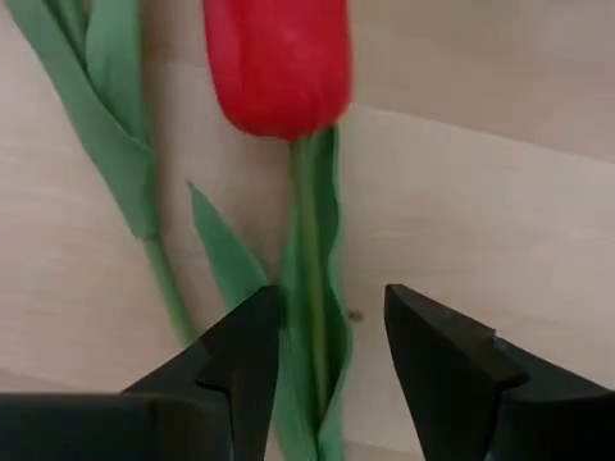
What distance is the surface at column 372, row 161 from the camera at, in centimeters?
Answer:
approximately 11.0 centimeters
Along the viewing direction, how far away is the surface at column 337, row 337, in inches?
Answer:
approximately 4.4 inches
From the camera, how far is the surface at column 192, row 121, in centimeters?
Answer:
approximately 10.4 centimeters
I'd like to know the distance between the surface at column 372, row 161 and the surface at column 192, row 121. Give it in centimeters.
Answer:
approximately 4.7 centimeters
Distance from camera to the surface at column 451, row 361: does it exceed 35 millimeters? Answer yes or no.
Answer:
yes
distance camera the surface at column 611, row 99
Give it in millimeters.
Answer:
approximately 116 millimeters
